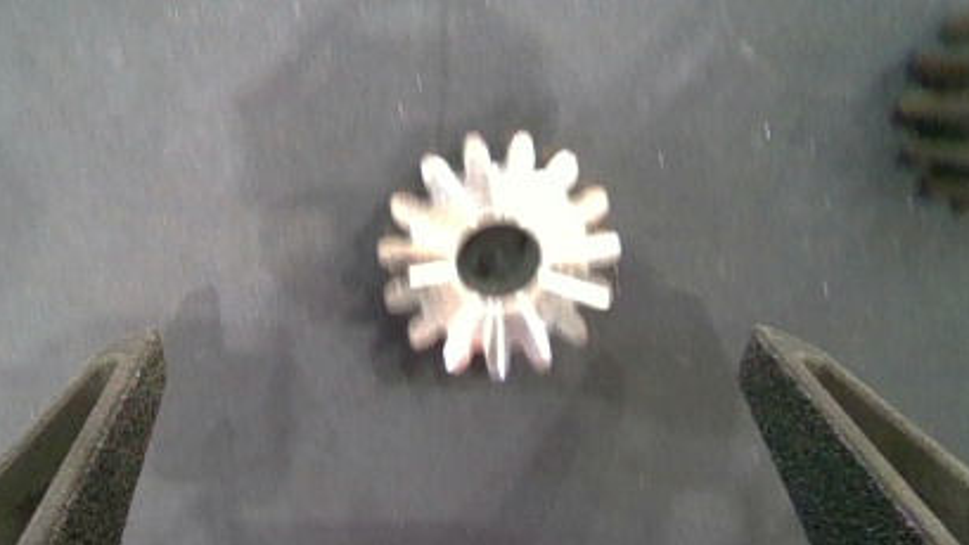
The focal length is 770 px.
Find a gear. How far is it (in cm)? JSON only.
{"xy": [498, 254], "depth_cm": 13.8}
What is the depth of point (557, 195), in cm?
13.0
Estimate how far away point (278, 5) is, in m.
0.145
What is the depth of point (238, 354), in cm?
17.0
